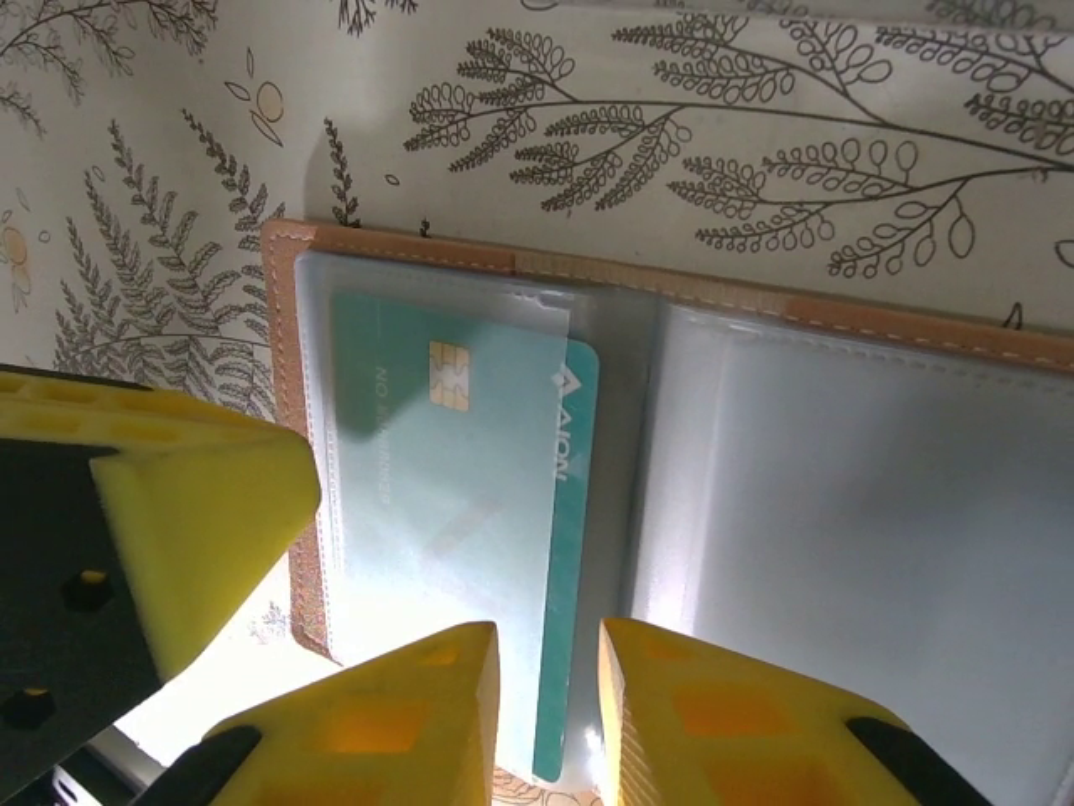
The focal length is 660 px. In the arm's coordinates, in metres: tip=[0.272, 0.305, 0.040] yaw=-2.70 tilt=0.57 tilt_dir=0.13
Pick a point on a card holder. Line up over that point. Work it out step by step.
Card holder: pixel (829, 479)
Spot straight below the gripper: (600, 597)
Gap right in the picture ~ 0.031 m
Gap up in the picture ~ 0.026 m
Picture right, in the arm's axes = (cos(yaw), sin(yaw)) = (cos(-2.70), sin(-2.70)) = (-0.904, -0.427)
Picture up, in the arm's axes = (-sin(yaw), cos(yaw)) = (0.427, -0.904)
Move = gap right * picture right + gap up * picture up = 0.031 * (-0.904, -0.427) + 0.026 * (0.427, -0.904) = (-0.017, -0.037) m
New position = tip + move = (0.272, 0.305) + (-0.017, -0.037) = (0.255, 0.268) m
Distance to move = sqrt((-0.017)**2 + (-0.037)**2) = 0.041 m
Lined up before the move (within 0.02 m)? 0.041 >= 0.02, so no
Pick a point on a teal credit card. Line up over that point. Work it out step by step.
Teal credit card: pixel (464, 440)
Spot straight below the gripper: (600, 597)
Gap right in the picture ~ -0.025 m
Gap up in the picture ~ 0.024 m
Picture right, in the arm's axes = (cos(yaw), sin(yaw)) = (cos(-2.70), sin(-2.70)) = (-0.904, -0.427)
Picture up, in the arm's axes = (-sin(yaw), cos(yaw)) = (0.427, -0.904)
Move = gap right * picture right + gap up * picture up = -0.025 * (-0.904, -0.427) + 0.024 * (0.427, -0.904) = (0.033, -0.011) m
New position = tip + move = (0.272, 0.305) + (0.033, -0.011) = (0.305, 0.294) m
Distance to move = sqrt(0.033**2 + (-0.011)**2) = 0.035 m
Lined up before the move (within 0.02 m)? 0.035 >= 0.02, so no
